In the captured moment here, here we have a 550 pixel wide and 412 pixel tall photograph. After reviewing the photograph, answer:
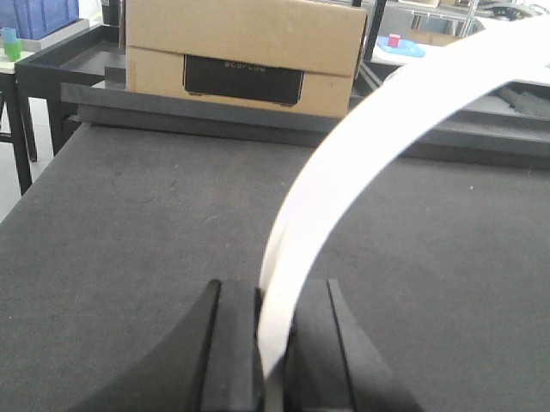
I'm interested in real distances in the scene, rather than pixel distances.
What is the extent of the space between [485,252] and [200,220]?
1.502 ft

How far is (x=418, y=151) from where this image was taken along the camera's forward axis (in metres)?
0.96

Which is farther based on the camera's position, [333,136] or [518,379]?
[518,379]

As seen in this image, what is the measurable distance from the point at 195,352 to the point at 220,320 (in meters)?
0.01

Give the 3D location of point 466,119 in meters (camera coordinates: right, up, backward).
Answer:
(0.559, 0.186, -1.203)

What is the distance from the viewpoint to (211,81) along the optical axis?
0.88 meters

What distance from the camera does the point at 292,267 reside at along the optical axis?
9.0 centimetres

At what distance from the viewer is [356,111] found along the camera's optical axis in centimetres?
9.7

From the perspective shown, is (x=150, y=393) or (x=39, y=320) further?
(x=39, y=320)

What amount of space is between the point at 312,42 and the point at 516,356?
63.6 cm

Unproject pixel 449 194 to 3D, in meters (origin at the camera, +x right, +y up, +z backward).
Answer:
(0.360, -0.016, -0.845)

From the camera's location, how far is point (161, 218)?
643 mm

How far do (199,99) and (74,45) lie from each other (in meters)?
0.88

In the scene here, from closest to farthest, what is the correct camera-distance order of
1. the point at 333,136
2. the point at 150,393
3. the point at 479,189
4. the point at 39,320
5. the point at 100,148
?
the point at 150,393, the point at 333,136, the point at 39,320, the point at 100,148, the point at 479,189

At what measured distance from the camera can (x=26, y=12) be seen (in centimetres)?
131.6

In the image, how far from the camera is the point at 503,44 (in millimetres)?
85

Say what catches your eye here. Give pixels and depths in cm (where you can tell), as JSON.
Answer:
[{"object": "small blue tray", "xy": [400, 47]}, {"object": "white curved strip", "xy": [361, 146], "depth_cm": 8.7}, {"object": "blue bin", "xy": [39, 15], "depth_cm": 137.9}]

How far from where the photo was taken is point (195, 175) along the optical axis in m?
0.77
